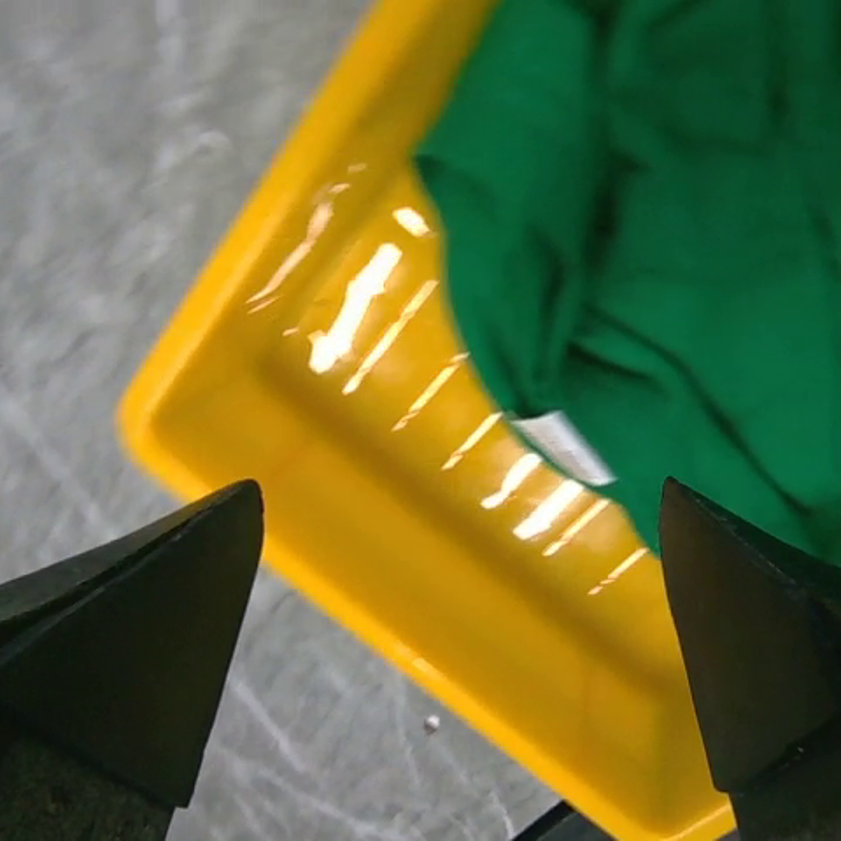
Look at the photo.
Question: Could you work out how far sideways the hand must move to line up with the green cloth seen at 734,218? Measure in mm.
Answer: 77 mm right

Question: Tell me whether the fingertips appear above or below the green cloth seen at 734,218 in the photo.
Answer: below

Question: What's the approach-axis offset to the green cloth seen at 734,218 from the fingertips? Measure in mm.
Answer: ~90 mm

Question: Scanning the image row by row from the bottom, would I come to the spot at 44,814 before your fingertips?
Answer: yes

